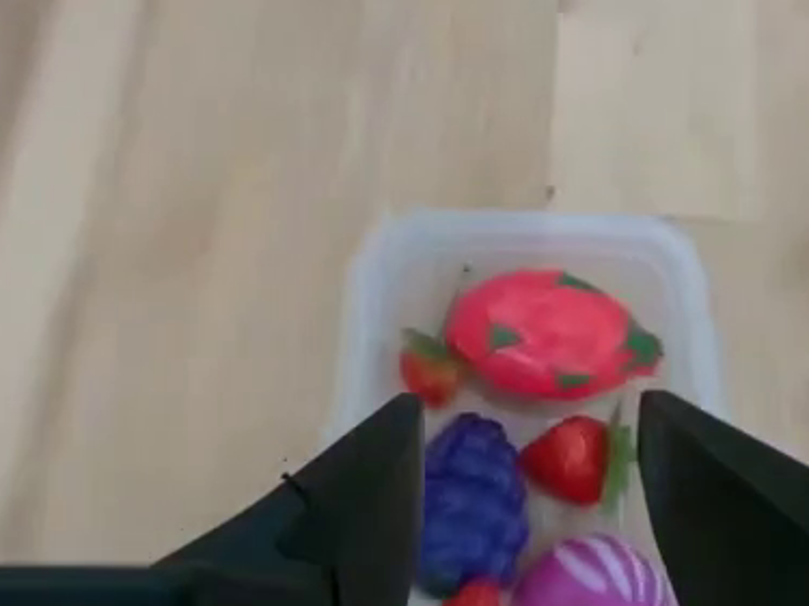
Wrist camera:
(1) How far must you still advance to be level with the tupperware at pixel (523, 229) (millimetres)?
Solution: 136 millimetres.
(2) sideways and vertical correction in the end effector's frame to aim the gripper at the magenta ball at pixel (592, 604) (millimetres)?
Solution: You'd move 28 millimetres right and 102 millimetres down.
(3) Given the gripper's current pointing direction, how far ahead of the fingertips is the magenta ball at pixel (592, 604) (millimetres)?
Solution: About 67 millimetres, forward only.
